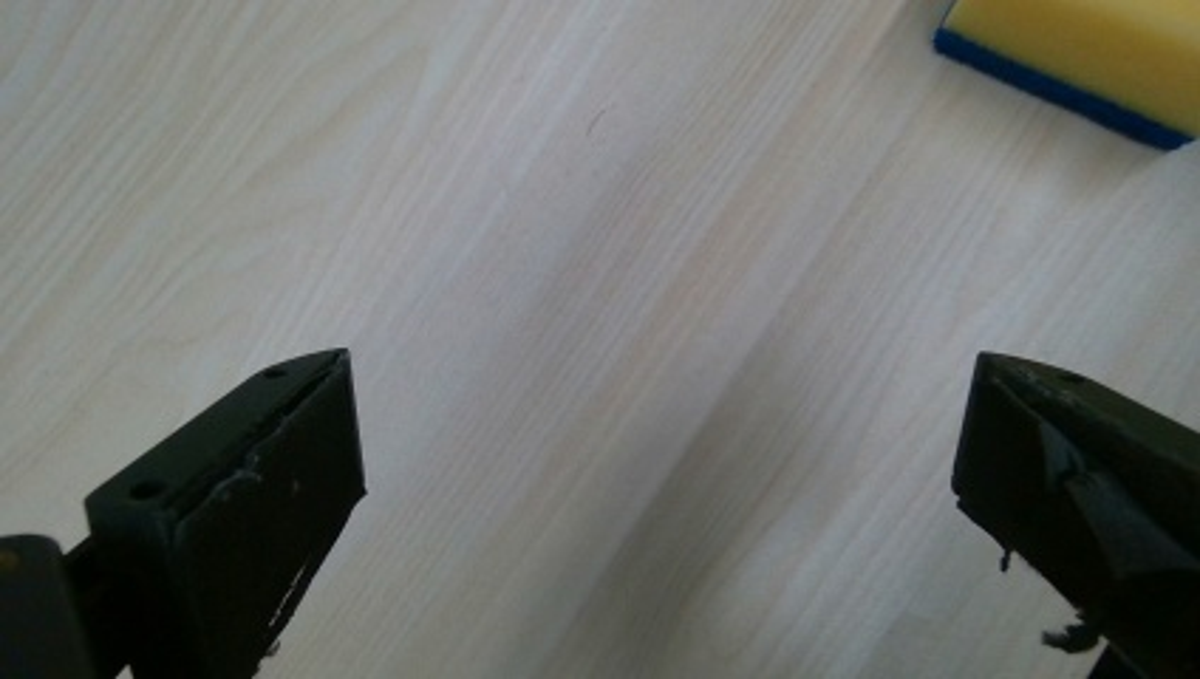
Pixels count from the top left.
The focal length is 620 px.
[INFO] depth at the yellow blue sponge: 14.1 cm
